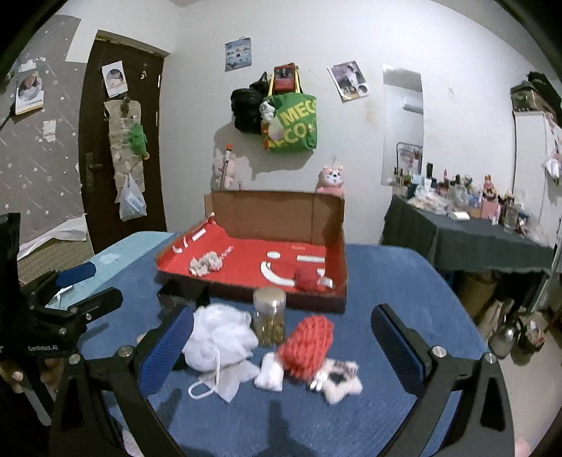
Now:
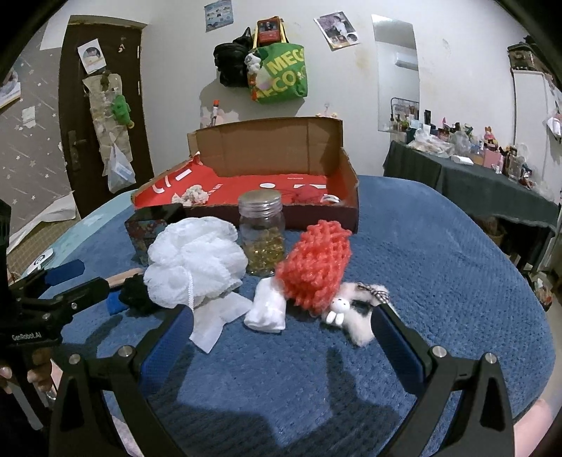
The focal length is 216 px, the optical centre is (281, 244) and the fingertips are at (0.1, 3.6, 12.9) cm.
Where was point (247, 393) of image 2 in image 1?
[254, 428]
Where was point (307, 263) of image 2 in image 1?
[300, 352]
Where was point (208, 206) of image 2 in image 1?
[225, 284]
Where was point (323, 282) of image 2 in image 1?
[309, 364]
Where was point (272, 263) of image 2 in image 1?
[274, 340]
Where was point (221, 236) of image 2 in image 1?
[241, 324]
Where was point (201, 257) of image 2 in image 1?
[226, 339]
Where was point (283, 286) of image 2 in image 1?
[282, 361]
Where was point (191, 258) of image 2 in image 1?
[218, 339]
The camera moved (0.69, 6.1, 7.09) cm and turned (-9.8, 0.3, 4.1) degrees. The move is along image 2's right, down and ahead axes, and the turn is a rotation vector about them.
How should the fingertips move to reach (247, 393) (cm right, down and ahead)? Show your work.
Same point in image 1: (254, 428)
Lens distortion: too large to triangulate
Estimated depth ≈ 11.3 cm
Right of the camera ≈ -2.2 cm
Down from the camera ≈ 9.6 cm
Offset = (right, down, depth) - fingertips = (-2.2, 9.6, 11.3) - (0.1, 3.6, 12.9) = (-2.3, 6.0, -1.6) cm
Between the fingers? no
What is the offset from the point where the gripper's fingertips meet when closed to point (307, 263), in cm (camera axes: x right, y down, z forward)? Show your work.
Same point in image 1: (300, 352)
Lens distortion: too large to triangulate
Estimated depth ≈ 15.0 cm
Right of the camera = (x - centre x) * depth / focal length = (307 - 281) * 15.0 / 216 = 1.8 cm
Down from the camera = (y - centre y) * depth / focal length = (263 - 244) * 15.0 / 216 = 1.3 cm
Offset = (right, down, depth) - fingertips = (1.8, 1.3, 15.0) - (0.1, 3.6, 12.9) = (1.7, -2.3, 2.1) cm
Between the fingers? no
